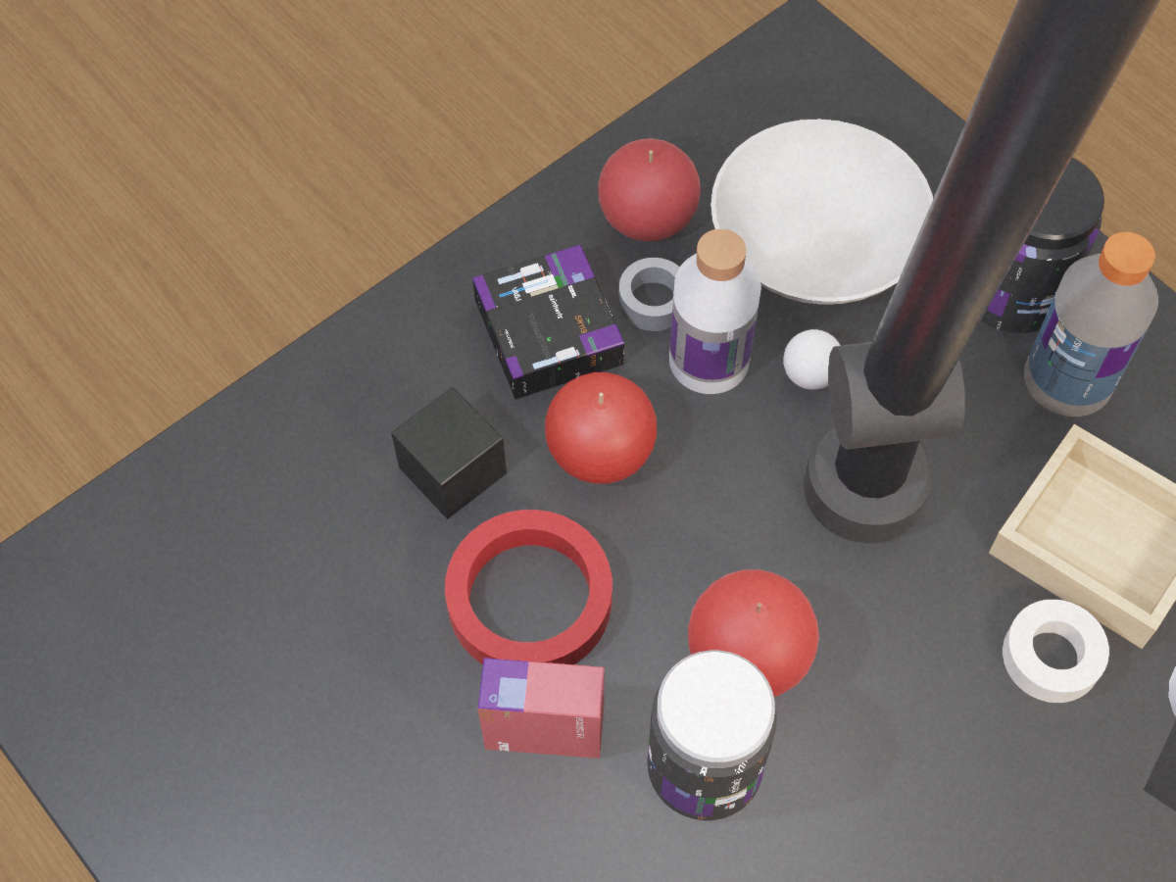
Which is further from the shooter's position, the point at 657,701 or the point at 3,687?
the point at 3,687

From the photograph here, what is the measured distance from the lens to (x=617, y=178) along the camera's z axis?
1.15m

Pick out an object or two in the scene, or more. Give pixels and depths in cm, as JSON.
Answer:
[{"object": "bottle", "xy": [714, 315], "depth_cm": 105.0}, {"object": "bowl", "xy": [822, 209], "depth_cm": 119.8}]

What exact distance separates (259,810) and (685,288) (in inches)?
16.08

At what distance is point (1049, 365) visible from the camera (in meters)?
1.09

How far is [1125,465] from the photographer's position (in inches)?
42.16

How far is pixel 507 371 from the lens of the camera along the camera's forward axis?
1.12m

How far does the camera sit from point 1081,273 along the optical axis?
103.5 centimetres

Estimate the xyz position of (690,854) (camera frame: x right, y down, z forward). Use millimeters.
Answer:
(60, 241, 985)

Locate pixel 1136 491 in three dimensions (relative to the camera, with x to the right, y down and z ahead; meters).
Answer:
(0.352, 0.032, 1.084)

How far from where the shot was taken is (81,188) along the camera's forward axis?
6.726 ft

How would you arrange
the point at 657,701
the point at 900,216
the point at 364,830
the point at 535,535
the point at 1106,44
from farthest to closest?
the point at 900,216
the point at 535,535
the point at 364,830
the point at 657,701
the point at 1106,44

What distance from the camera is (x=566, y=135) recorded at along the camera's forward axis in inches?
82.09

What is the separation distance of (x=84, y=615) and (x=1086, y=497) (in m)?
0.64

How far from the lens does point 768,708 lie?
91.1 centimetres

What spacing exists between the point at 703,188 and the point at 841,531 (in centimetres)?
28.9

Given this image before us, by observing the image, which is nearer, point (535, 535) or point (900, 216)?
point (535, 535)

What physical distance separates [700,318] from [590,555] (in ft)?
0.54
